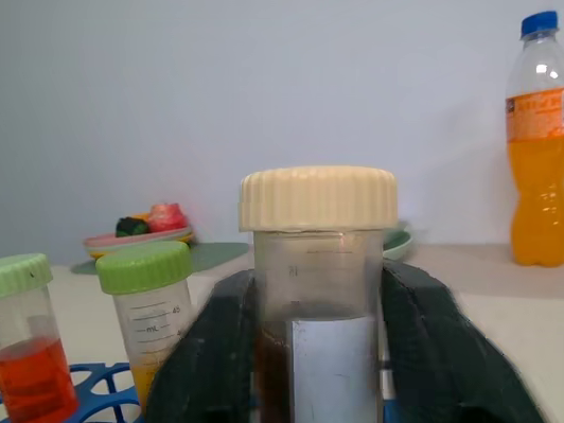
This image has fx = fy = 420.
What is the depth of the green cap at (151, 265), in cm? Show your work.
Physical span ~ 3.2 cm
Opposite edges: (99, 276), (189, 258)
Span in pixels = sqrt((189 - 99)**2 + (276 - 258)**2) = 92 px
Distance from the camera = focal length * physical span / span in pixels = 420 * 3.2 / 92 = 14.6 cm
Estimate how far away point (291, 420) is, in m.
0.086
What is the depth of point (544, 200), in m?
0.429
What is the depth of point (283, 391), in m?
0.087
